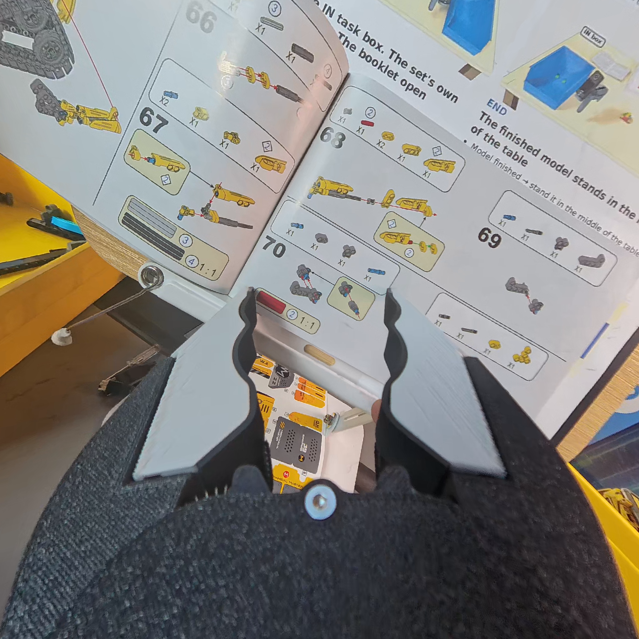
1. How far off is the white holder seen at (x=307, y=348) from whoever took this picture? I need it in centimeters. Leave out the unit.
15.2
2. Does the camera see the sticker sheet seen at (x=296, y=437) at a greater distance than the open instruction booklet seen at (x=241, y=160)? Write 1 for yes and 0 for no.
1
3. Please verify whether the lens is less than 66 centimetres from pixel (x=630, y=449). Write 1 for yes and 0 for no.
1
4. i need the depth for pixel (x=392, y=535)
I need it in centimeters. Leave out the unit.
4.8
5. For this image, is pixel (x=430, y=222) less than 30 centimetres away from the camera? Write 1 for yes and 0 for no.
1
6. How far away from the viewer does pixel (x=29, y=293) sit? I need it in centimeters. Leave out the unit.
19.4
